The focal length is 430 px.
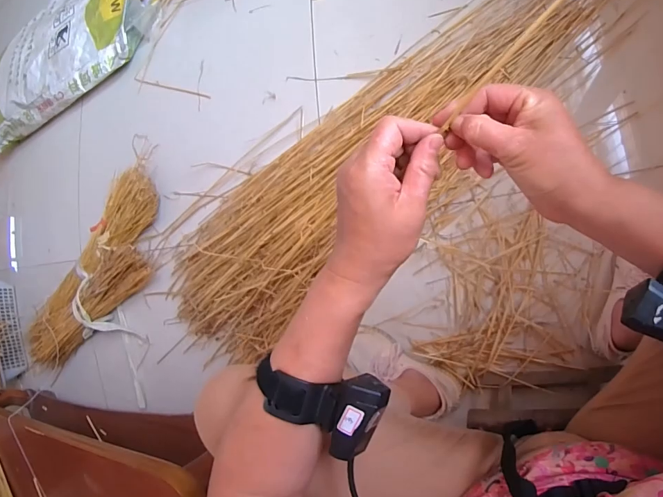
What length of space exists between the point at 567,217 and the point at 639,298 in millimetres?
75

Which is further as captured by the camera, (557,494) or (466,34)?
(466,34)

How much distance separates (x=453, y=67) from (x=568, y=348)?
53.3cm

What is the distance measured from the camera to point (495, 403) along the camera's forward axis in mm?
657

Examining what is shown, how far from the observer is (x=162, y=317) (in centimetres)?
94.4

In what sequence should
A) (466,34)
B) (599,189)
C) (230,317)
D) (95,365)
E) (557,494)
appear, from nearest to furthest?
1. (599,189)
2. (557,494)
3. (466,34)
4. (230,317)
5. (95,365)

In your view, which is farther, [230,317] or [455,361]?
[230,317]

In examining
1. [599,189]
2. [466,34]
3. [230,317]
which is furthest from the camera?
[230,317]

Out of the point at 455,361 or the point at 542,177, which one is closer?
the point at 542,177

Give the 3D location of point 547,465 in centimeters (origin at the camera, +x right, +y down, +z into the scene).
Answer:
(19.4, 22.2, 34.0)

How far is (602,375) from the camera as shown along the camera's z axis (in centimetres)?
58.3

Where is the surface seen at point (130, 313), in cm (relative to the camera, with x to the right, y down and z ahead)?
(-50.9, 17.4, 98.5)

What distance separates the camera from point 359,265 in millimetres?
298

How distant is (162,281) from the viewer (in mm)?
933

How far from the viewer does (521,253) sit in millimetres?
661

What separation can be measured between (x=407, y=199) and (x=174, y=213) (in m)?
0.75

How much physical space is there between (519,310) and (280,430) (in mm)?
492

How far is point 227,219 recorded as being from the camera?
0.84m

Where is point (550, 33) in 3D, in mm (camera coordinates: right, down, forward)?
(373, -372, 604)

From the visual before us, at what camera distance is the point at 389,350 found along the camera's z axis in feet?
2.31

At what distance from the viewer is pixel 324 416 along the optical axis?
31.2 cm

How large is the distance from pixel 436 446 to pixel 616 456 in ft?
0.65

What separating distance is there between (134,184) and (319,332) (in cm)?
75.3
